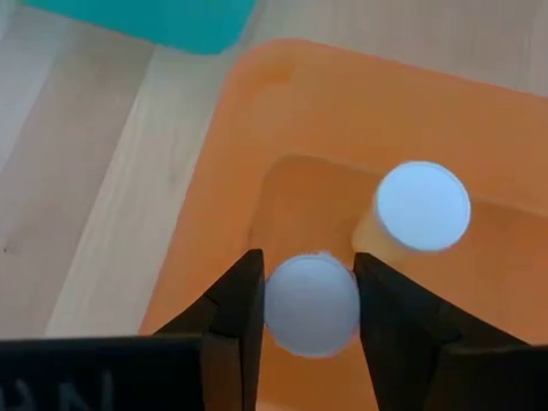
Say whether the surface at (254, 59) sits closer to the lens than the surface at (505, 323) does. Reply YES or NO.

YES

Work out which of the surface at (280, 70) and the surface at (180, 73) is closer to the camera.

the surface at (280, 70)

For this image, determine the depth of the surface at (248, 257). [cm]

10.0 centimetres

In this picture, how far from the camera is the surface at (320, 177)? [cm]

17.4 centimetres

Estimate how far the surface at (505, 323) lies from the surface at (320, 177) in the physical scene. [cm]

10.2 centimetres

